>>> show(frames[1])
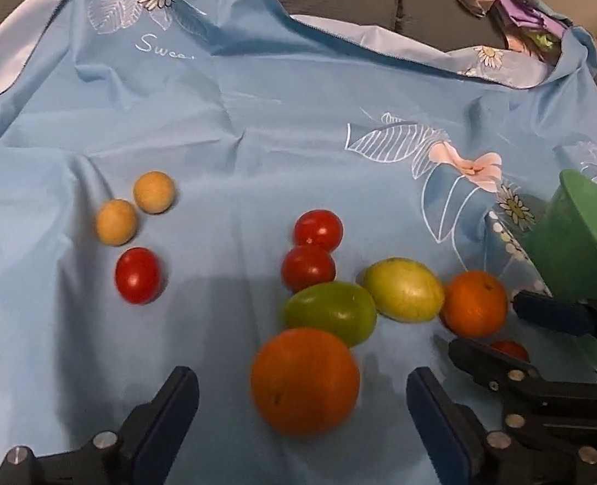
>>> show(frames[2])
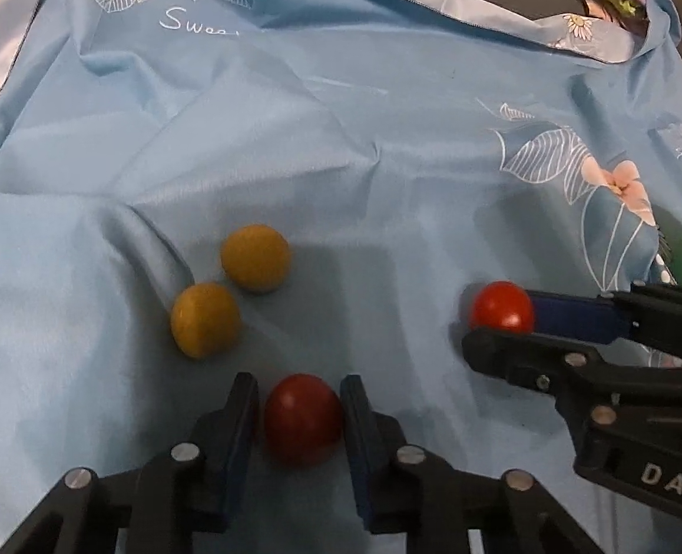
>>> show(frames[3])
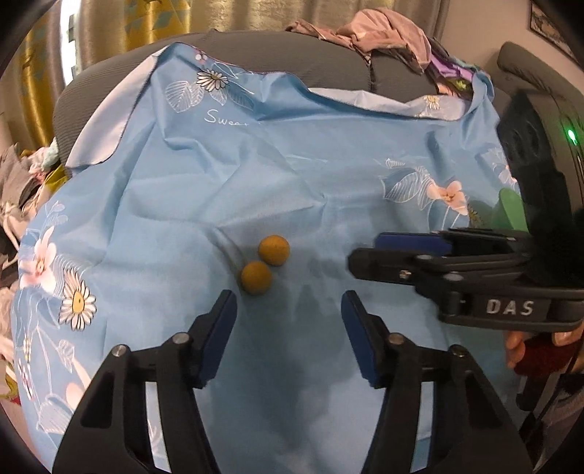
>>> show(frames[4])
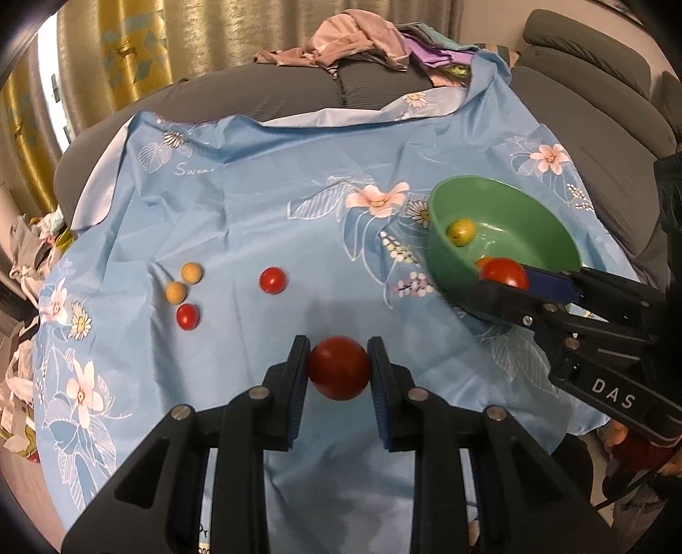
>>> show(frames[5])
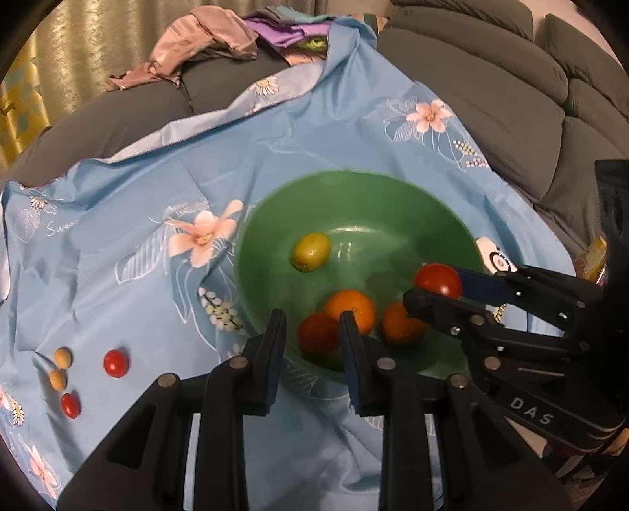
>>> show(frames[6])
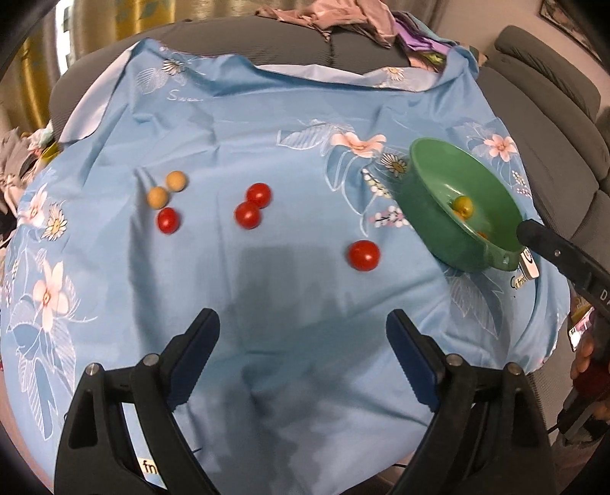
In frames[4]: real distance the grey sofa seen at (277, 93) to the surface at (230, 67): 7 in
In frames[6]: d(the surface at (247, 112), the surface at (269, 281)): 13 in
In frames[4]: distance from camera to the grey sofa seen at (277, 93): 18 in
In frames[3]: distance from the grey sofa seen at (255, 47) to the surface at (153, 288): 18 in
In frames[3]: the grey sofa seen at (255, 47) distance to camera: 13 in
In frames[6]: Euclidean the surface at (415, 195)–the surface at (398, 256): 3 in
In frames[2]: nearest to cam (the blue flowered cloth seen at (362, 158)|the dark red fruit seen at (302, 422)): the dark red fruit
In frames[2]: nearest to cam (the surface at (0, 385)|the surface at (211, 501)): the surface at (211, 501)
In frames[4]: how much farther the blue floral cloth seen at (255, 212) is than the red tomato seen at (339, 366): 9 in
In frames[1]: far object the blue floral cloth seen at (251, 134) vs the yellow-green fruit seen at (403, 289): the blue floral cloth
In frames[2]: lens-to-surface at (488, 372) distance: 5 in
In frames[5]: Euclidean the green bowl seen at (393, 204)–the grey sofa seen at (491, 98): 22 in
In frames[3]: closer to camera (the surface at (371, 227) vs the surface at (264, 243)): the surface at (264, 243)
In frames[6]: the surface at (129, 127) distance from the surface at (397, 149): 21 in
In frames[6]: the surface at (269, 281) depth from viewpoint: 8 in
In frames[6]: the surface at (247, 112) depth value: 15 in
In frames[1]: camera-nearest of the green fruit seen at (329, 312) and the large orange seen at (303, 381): the large orange
